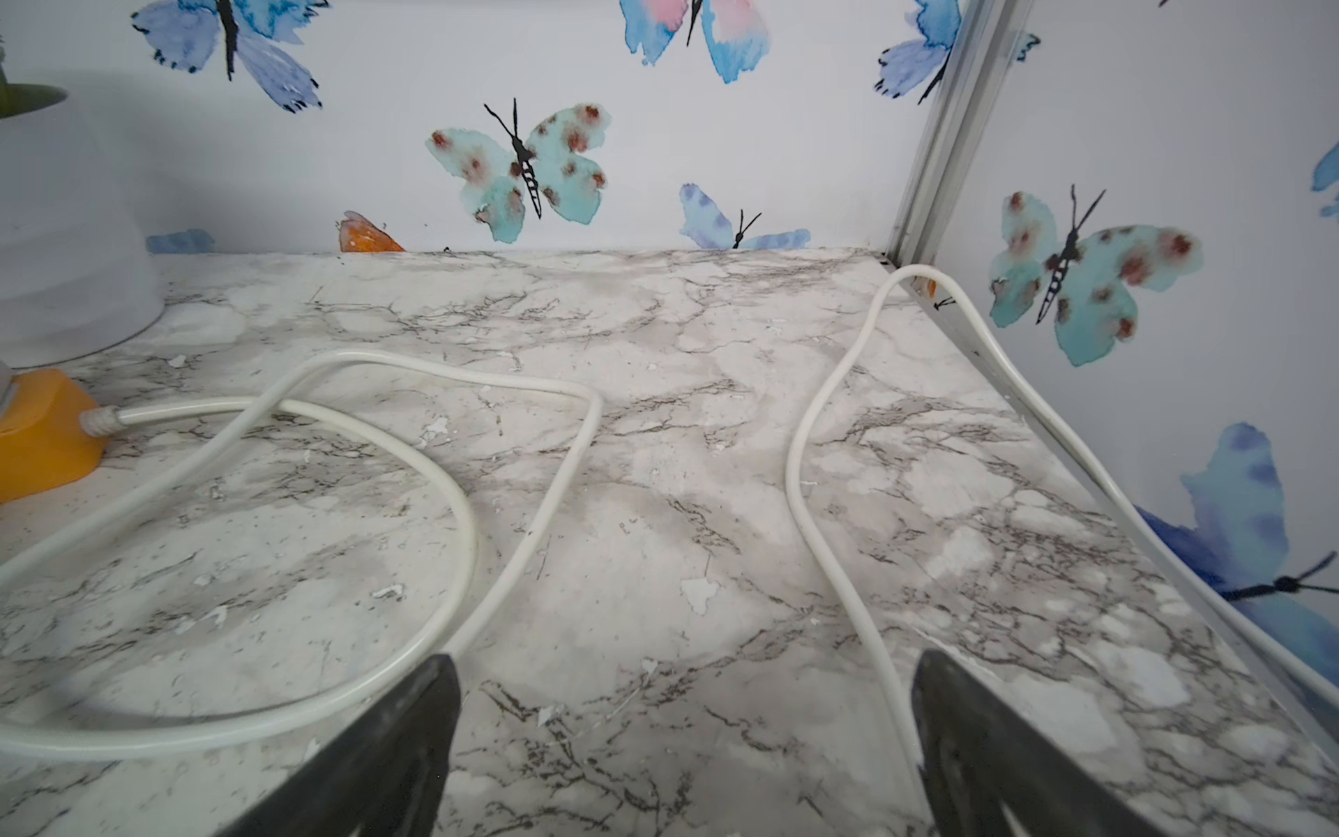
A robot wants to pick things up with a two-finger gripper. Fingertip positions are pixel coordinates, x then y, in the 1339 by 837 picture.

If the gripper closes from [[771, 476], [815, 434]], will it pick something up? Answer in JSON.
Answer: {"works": false, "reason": "slips"}

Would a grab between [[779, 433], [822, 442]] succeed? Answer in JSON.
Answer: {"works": true}

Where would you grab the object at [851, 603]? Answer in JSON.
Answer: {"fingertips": [[769, 441], [827, 453]]}

